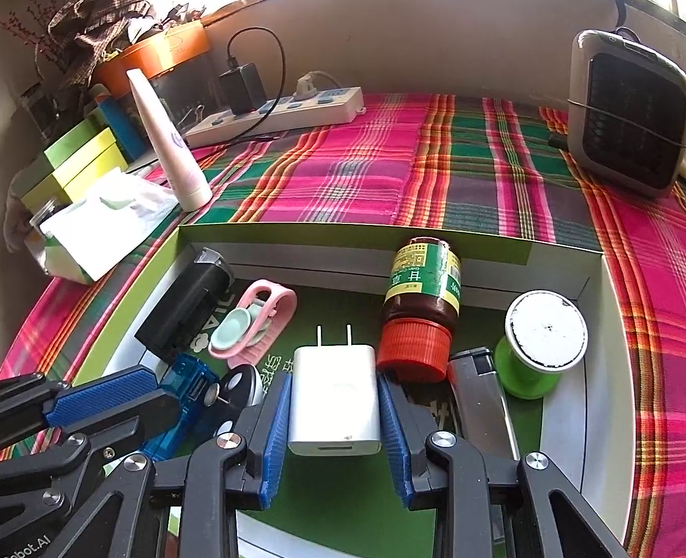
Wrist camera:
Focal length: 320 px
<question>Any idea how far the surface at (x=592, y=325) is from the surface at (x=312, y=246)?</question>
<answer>14.3 cm</answer>
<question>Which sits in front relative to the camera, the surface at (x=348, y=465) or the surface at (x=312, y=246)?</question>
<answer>the surface at (x=348, y=465)</answer>
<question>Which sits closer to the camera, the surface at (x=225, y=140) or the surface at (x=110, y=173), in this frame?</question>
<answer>the surface at (x=110, y=173)</answer>
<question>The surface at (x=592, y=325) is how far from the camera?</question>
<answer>11.0 cm</answer>
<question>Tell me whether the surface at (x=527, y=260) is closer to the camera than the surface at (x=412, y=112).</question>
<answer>yep</answer>
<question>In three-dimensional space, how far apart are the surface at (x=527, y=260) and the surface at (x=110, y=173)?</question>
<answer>38.7 cm</answer>
